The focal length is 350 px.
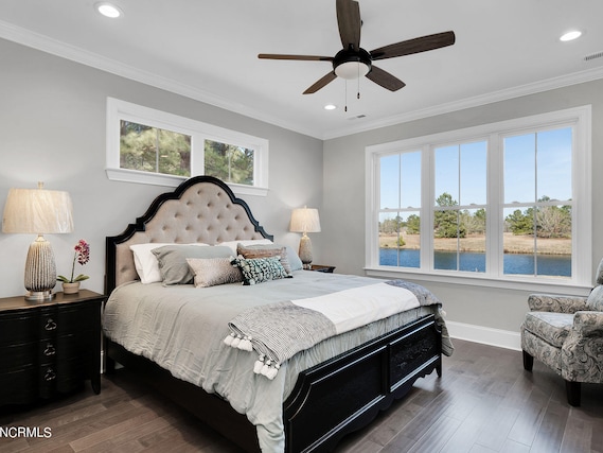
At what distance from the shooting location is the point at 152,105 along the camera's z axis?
134 inches

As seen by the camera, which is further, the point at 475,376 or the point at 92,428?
the point at 475,376

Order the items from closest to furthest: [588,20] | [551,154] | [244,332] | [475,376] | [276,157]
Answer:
[244,332], [588,20], [475,376], [551,154], [276,157]

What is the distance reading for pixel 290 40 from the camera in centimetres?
279

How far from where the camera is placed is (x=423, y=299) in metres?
2.77

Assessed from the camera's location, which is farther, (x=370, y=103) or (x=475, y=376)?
(x=370, y=103)

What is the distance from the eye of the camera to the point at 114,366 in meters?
3.07

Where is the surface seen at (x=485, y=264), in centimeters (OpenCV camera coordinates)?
(211, 44, 405)

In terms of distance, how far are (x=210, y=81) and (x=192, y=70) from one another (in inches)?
10.3

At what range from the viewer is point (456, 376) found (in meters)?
3.06

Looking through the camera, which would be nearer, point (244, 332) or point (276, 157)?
point (244, 332)

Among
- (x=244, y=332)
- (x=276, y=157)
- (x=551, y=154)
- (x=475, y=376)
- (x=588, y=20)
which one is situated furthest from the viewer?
(x=276, y=157)

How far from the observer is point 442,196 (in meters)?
4.42

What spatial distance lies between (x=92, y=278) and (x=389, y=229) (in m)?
3.59

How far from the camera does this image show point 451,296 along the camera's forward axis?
13.9 feet

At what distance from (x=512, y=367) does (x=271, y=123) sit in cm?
381

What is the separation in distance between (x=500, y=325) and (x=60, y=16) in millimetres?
4883

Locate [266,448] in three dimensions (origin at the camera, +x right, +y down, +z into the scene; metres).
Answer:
(-0.15, 0.97, 1.53)

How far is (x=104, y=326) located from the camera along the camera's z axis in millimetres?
2938

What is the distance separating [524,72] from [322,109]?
2.11m

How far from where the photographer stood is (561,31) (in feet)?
8.75

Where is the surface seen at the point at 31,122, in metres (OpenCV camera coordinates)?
(-2.11, -0.81, 2.69)

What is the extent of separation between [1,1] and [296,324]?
2850 millimetres
